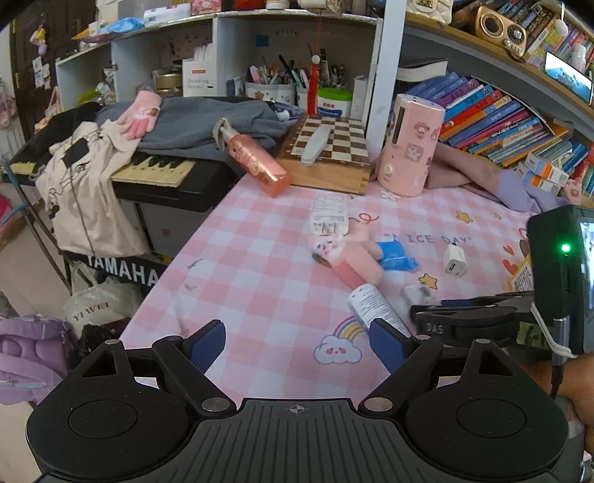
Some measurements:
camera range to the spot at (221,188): 16.2 in
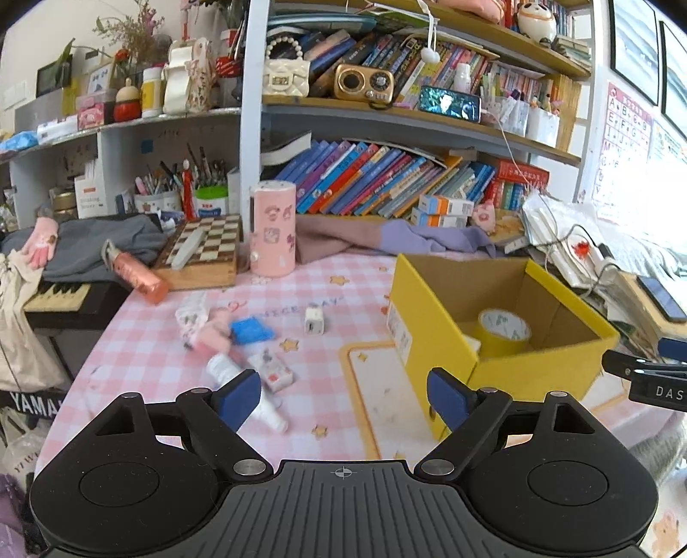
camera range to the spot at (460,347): 10.0 in
